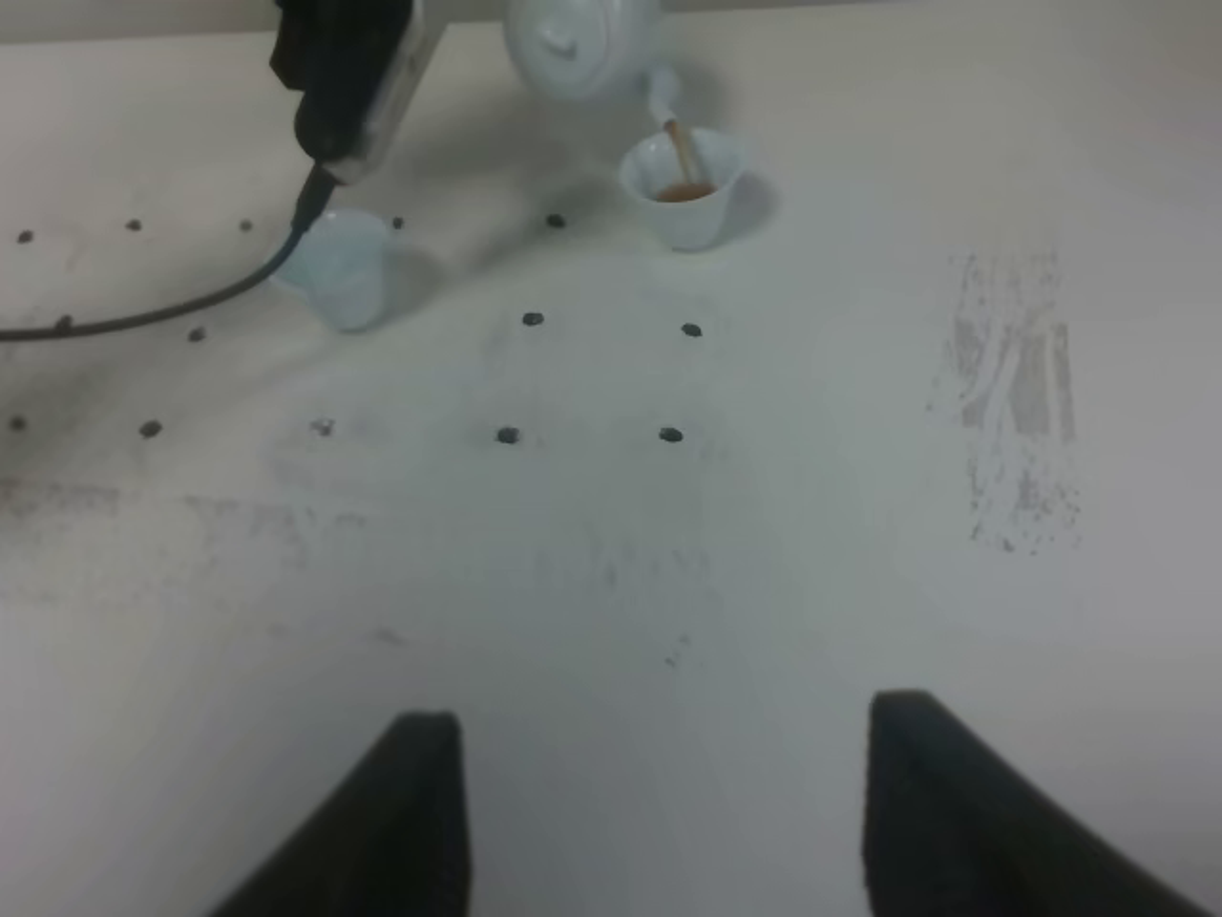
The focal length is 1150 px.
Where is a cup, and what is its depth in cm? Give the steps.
Pixel: (337, 266)
Edge pixels: (314, 310), (384, 227)
Size in pixels = √((384 - 314)² + (310 - 227)²) = 109 px
Physical size ≈ 5.3 cm
Depth = focal length × physical size / size in pixels = 1150 × 5.3 / 109 = 55.9 cm
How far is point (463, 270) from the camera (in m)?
0.580
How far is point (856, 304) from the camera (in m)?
0.523
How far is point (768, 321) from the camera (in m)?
0.524
